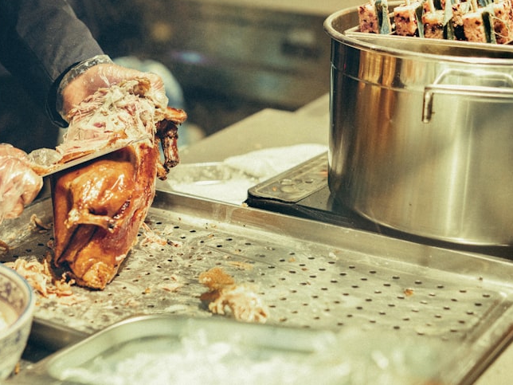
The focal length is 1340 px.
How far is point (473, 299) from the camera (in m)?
1.312
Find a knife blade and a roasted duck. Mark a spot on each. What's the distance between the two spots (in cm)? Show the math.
Knife blade: at (39, 166), depth ≈ 138.9 cm
Roasted duck: at (110, 179), depth ≈ 138.8 cm
Difference across the image ≈ 7.5 cm
Depth difference = 138.9 − 138.8 = 0.1 cm
Distance = √(difference across the image² + depth difference²) = √(7.5² + 0.1²) = 7.5 cm
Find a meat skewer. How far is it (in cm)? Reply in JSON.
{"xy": [457, 6], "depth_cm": 155.7}
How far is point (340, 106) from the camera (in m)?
1.487
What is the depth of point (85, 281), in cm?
134.4
